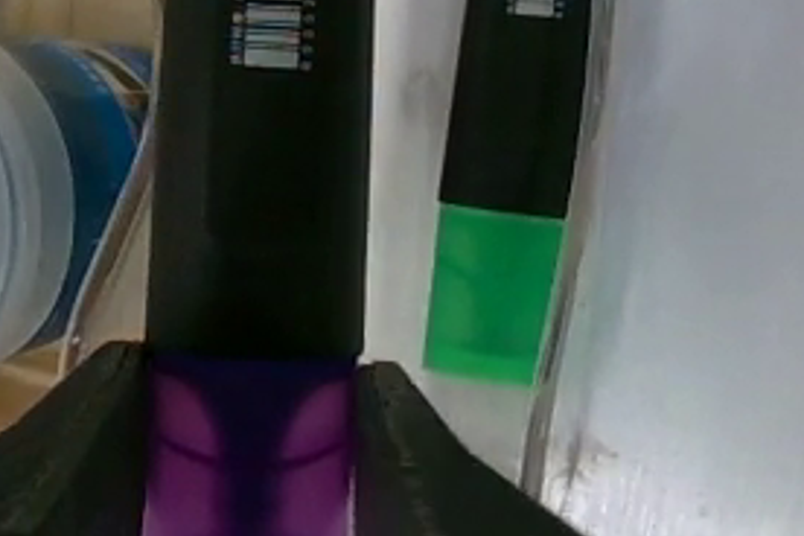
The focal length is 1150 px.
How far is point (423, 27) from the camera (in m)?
0.226
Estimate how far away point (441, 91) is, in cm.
22.6
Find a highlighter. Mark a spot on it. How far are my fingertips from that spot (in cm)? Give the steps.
Where the fingertips would meet: at (247, 383), depth ≈ 14.9 cm
Highlighter: at (266, 48), depth ≈ 13.5 cm
Forward = object depth - fingertip depth = 13.5 - 14.9 = -1.4 cm
Right of the fingertips ≈ 0.3 cm
Down from the fingertips ≈ -4.1 cm
Distance = √(forward² + right² + down²) = √((-1.4)² + 0.3² + (-4.1)²) = 4.3 cm
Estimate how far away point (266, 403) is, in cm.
13.5
